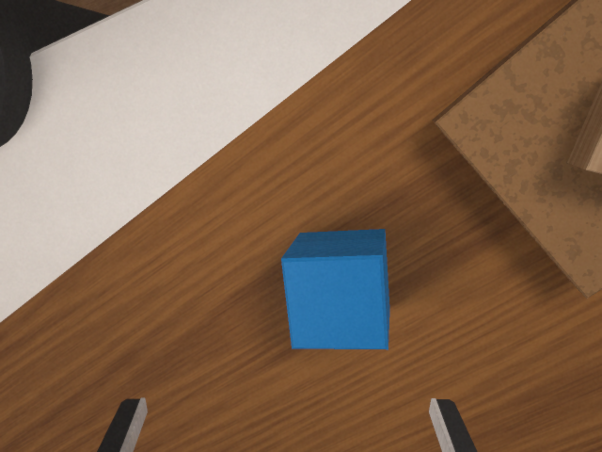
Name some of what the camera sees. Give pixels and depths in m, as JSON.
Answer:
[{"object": "box", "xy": [540, 137], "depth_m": 0.178}, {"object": "block", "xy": [338, 290], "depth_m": 0.189}]

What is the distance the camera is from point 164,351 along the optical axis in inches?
10.38

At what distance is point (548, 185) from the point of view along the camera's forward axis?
0.597 ft

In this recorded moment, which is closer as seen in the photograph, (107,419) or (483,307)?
(483,307)

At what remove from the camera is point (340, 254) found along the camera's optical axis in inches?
7.42

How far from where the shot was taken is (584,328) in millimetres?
214

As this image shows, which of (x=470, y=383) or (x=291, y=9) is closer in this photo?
(x=291, y=9)

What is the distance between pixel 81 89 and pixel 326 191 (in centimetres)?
13.2

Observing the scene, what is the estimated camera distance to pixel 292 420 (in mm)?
259

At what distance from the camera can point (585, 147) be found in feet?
0.54

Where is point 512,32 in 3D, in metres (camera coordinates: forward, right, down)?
(0.189, 0.085, -0.078)

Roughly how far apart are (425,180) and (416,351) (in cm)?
8.6

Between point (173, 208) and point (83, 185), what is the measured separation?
0.05 meters

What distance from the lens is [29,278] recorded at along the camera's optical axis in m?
0.27

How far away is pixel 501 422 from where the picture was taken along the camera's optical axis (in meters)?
0.23

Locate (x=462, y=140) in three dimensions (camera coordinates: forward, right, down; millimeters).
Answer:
(184, 63, -33)

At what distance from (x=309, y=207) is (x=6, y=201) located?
0.559 ft

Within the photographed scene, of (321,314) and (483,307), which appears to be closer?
(321,314)
